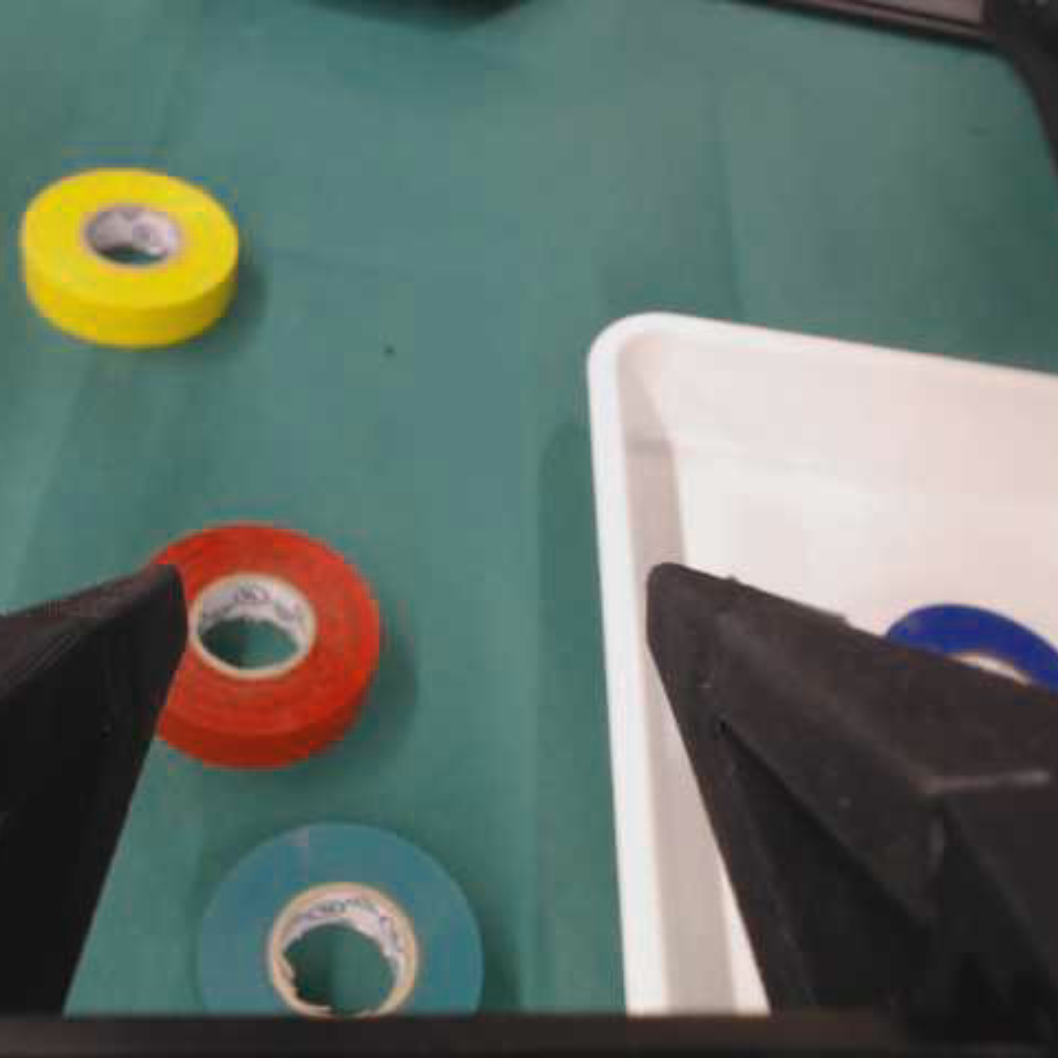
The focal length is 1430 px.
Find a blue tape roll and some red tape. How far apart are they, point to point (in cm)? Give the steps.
Blue tape roll: at (364, 880), depth ~ 35.6 cm
Red tape: at (245, 717), depth ~ 37.6 cm
Gap across the image ~ 5.0 cm
Depth gap = 37.6 - 35.6 = 2.0 cm
Distance = sqrt(gap across the image**2 + depth gap**2) = sqrt(5.0**2 + 2.0**2) = 5.4 cm
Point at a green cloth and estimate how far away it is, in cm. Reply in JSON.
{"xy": [461, 186], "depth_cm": 55.4}
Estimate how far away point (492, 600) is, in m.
0.436
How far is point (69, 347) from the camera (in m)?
0.464
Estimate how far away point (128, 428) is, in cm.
44.8
